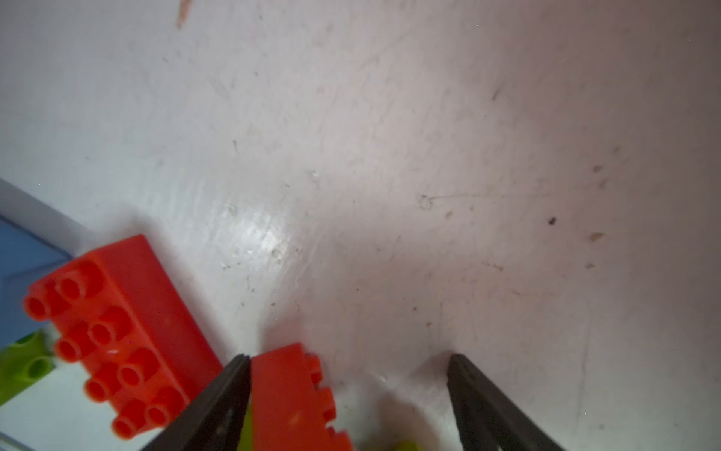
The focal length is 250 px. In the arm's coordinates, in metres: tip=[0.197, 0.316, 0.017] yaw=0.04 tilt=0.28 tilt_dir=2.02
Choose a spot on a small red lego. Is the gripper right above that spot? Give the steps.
Small red lego: at (288, 394)
Spot straight below the gripper: (344, 367)
Offset right in the image ≈ -0.016 m
Offset up in the image ≈ 0.004 m
Image right, in the arm's axes = (cos(yaw), sin(yaw)) = (cos(0.04), sin(0.04)) = (0.999, 0.040)
Image up, in the arm's axes = (-sin(yaw), cos(yaw)) = (-0.040, 0.999)
Move = offset right · image right + offset up · image up = -0.016 · (0.999, 0.040) + 0.004 · (-0.040, 0.999) = (-0.016, 0.003) m
Goal = tip + move = (0.197, 0.316) + (-0.016, 0.003) = (0.181, 0.319) m
Distance to move = √((-0.016)² + 0.003²) = 0.016 m
Lined up (within 0.02 m)? 0.016 < 0.02, so yes
